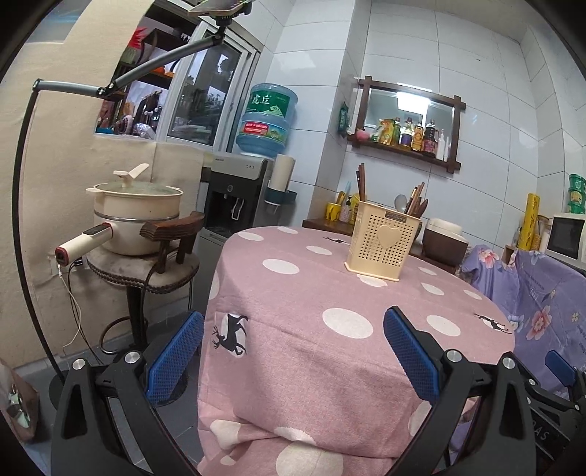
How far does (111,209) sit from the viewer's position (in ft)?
1.342

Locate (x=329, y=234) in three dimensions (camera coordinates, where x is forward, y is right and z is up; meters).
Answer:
(0.856, 0.136, 0.042)

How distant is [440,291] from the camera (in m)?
0.471

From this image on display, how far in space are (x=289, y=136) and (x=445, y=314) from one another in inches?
44.98

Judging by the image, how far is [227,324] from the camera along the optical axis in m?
0.294

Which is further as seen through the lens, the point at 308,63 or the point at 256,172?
the point at 308,63

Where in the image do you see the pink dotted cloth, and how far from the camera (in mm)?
(330,385), 189 mm

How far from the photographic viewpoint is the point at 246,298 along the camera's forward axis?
0.934ft

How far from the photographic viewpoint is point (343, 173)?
1.445 metres

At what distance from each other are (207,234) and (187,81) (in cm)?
81.5

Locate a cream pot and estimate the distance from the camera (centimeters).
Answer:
(135,212), 44.0 centimeters

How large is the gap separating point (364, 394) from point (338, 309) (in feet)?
0.461

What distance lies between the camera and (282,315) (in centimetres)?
26.2

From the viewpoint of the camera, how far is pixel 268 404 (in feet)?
0.601

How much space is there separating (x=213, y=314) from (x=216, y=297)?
3.0 centimetres

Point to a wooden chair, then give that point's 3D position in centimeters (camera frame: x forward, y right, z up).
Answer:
(160, 268), at (48.6, -33.0, -5.7)

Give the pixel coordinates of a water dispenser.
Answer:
(237, 190)

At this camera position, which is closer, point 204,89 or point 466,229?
point 204,89

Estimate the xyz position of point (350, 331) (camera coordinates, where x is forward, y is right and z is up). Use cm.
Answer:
(25.6, 6.9, -10.5)

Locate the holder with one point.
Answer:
(381, 242)

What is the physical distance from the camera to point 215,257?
3.625 feet

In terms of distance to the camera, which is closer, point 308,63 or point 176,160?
point 176,160
